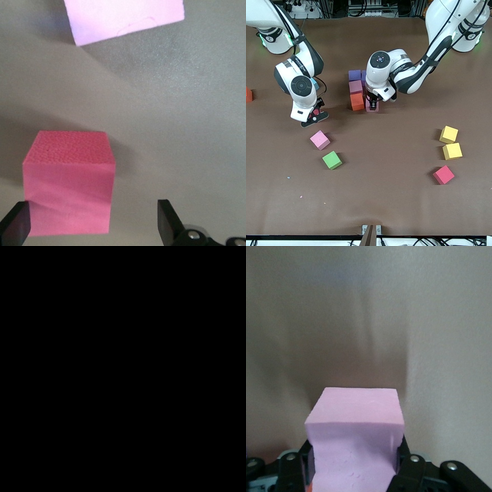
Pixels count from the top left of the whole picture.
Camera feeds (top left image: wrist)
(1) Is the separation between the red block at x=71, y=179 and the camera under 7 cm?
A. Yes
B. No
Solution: B
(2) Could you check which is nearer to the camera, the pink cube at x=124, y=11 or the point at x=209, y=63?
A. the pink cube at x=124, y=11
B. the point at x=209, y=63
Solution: A
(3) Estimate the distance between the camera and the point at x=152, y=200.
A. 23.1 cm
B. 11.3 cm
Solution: A
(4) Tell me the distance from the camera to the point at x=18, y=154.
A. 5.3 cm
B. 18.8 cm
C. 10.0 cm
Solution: B
